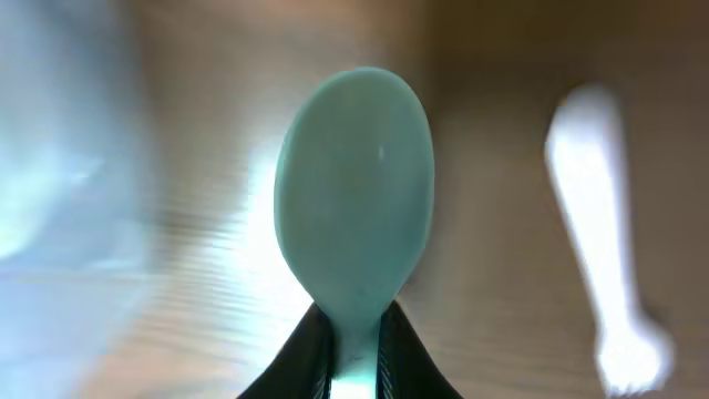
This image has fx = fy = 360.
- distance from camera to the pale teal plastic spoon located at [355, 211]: 7.8 centimeters.
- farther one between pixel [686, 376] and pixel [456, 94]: Pixel [686, 376].
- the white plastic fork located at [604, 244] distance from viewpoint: 14.9 centimeters.
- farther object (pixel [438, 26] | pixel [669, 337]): Pixel [669, 337].
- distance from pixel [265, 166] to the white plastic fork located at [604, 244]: 14.5 centimeters.
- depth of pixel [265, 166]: 15.0 centimeters.
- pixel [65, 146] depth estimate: 15.4 centimeters.
